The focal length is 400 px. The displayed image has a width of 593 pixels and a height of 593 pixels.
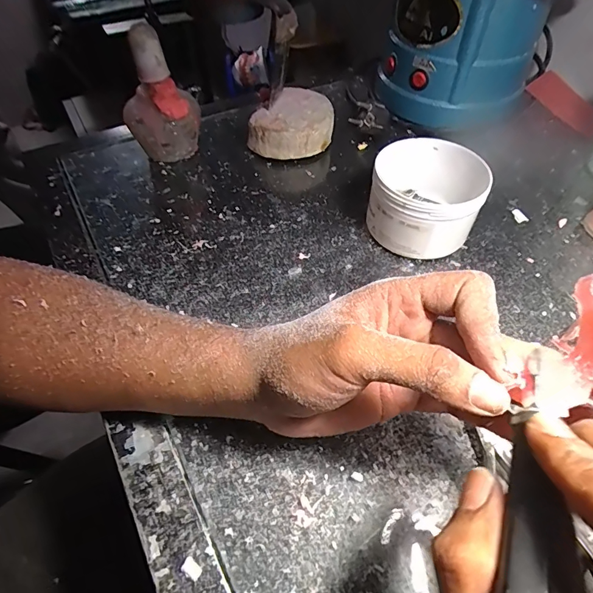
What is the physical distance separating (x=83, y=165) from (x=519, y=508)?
0.49 metres

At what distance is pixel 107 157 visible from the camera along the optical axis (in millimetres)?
453

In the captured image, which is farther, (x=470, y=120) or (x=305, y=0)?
(x=305, y=0)

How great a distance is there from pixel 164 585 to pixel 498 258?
335 mm

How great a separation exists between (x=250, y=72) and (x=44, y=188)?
0.56 m

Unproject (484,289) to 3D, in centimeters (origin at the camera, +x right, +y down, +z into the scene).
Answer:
(8.5, -0.3, 18.3)

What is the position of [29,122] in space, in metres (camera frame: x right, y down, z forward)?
(-1.549, -1.009, 2.344)

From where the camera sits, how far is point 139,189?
1.354 feet

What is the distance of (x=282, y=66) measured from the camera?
1.320 ft

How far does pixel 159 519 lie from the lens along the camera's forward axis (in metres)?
0.23

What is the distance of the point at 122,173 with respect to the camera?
0.43 meters

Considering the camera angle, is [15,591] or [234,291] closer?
[234,291]

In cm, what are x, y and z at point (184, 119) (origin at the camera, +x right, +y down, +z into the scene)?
(-11.2, -17.6, 40.2)

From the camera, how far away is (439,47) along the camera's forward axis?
0.42 meters

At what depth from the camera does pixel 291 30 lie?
0.38 m

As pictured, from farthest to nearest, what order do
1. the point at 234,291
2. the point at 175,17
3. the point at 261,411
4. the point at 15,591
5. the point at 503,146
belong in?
the point at 175,17, the point at 503,146, the point at 15,591, the point at 234,291, the point at 261,411

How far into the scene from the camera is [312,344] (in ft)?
0.60

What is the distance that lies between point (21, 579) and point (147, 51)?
1.632ft

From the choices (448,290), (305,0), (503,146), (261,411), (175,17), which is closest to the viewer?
(448,290)

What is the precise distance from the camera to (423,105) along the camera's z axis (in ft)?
1.52

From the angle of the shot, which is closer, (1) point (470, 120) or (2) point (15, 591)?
(2) point (15, 591)

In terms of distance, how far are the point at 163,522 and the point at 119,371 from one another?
8.8cm

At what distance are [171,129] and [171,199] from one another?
7.2 centimetres
